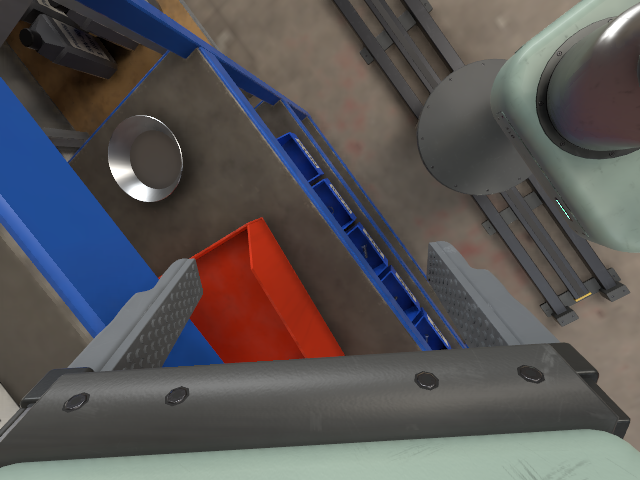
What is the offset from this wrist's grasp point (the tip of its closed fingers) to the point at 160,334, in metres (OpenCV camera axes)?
(-0.055, 0.021, -0.041)

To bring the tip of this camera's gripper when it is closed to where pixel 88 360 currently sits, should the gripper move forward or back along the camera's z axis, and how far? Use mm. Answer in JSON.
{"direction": "back", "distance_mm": 66}

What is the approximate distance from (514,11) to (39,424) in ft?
5.199

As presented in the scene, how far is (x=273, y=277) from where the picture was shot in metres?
0.526

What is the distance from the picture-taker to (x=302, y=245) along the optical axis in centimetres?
59.9

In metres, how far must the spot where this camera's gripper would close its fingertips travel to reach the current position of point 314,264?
0.440

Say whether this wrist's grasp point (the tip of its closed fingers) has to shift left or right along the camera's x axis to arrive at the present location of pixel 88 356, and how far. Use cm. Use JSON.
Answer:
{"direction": "left", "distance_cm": 6.5}

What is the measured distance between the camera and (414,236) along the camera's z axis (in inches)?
55.63

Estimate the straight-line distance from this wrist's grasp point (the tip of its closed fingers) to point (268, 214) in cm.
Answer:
45.0

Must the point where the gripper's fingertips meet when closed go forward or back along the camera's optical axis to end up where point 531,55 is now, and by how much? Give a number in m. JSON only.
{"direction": "forward", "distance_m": 0.259}

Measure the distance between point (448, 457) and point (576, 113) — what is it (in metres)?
0.463

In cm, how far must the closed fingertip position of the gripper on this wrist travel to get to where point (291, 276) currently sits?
43.0

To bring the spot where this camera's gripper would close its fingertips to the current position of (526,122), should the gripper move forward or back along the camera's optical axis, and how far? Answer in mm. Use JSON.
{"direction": "forward", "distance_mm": 278}

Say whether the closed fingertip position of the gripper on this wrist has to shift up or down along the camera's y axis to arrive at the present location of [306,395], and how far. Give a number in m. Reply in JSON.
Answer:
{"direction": "down", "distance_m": 0.017}

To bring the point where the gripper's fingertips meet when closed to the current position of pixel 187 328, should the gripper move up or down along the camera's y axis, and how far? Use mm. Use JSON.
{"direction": "down", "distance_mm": 34}

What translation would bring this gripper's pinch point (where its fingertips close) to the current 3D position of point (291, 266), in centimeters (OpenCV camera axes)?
(-4.9, 3.5, 44.6)

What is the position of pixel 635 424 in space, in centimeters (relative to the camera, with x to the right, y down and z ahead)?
(131.7, 77.0, 139.3)

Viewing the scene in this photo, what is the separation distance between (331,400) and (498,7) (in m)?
1.550

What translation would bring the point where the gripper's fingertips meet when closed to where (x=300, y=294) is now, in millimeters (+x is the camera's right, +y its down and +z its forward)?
(-31, 82, 421)

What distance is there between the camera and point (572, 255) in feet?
4.290
